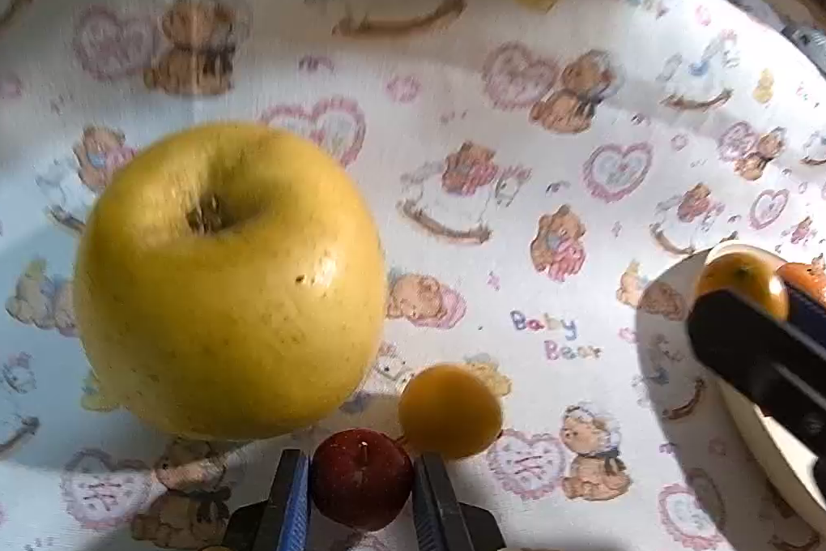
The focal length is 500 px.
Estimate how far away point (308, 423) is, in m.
0.12
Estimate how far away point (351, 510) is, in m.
0.12
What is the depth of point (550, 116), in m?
0.16
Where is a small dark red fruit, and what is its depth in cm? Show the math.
Pixel: (363, 477)
Opposite edges: (338, 523), (381, 433)
Span in the image = √((381 - 338)² + (523 - 433)²) = 100 px
Physical span ≈ 2.5 cm
Depth = focal length × physical span / span in the image = 500 × 2.5 / 100 = 12.5 cm
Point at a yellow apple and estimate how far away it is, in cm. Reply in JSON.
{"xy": [229, 283], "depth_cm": 9.4}
